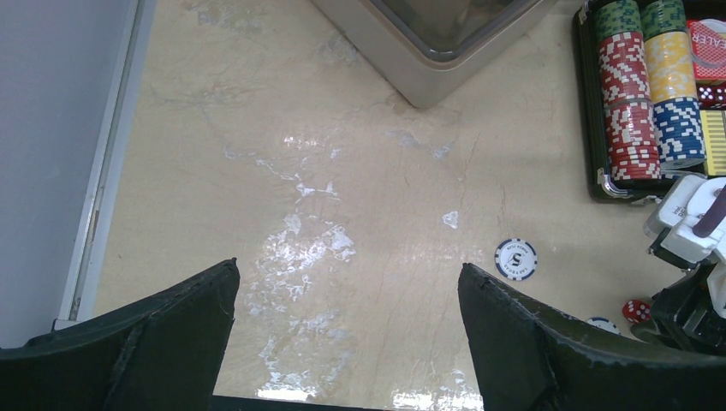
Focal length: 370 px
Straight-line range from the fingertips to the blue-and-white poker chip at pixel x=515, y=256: 0.255 meters.
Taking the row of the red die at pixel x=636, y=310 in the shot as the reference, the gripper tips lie above it.
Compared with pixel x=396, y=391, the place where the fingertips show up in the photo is higher.
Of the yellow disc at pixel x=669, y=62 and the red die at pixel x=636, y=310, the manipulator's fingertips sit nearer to the red die.
